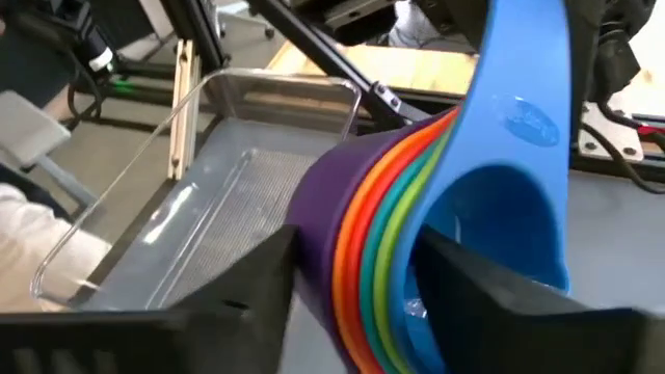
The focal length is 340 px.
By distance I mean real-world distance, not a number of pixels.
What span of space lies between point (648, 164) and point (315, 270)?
12.59 inches

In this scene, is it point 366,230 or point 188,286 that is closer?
point 366,230

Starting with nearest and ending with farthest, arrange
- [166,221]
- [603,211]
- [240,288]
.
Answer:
[240,288], [603,211], [166,221]

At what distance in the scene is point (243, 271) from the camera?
0.073 m

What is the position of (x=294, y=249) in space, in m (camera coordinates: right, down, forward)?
(-0.010, 0.017, 0.095)

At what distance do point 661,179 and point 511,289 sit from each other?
0.313 meters

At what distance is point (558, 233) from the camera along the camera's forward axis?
0.316ft

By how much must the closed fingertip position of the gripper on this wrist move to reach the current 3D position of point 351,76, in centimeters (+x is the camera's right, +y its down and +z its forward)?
(0.9, -11.9, 19.6)

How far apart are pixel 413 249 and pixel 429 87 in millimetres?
282

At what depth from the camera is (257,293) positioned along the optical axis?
2.55 inches

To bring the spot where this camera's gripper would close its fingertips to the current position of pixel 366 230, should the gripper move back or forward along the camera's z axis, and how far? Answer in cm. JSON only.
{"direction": "back", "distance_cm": 2.6}

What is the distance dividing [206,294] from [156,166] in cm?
33.2

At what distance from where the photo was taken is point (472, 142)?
81 millimetres

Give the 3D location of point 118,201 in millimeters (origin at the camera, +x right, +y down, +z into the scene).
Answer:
(-209, 14, 333)

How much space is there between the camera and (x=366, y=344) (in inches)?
3.35

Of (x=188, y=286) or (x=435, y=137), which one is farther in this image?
(x=188, y=286)

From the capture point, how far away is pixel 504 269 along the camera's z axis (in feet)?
0.243

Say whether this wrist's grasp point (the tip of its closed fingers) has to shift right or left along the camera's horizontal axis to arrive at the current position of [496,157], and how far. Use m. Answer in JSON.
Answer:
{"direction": "right", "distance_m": 0.031}

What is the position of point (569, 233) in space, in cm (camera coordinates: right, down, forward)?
(18.3, 3.5, 25.7)

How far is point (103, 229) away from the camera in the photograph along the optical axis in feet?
1.034

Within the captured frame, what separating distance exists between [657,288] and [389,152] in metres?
0.258

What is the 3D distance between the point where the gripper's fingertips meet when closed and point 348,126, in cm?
22.3

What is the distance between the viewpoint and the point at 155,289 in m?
0.270

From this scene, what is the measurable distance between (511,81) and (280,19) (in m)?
0.241

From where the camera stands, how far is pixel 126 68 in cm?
46.2

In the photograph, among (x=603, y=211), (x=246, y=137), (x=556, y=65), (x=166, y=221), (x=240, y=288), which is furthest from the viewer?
(x=246, y=137)

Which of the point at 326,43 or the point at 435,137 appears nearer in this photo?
the point at 435,137
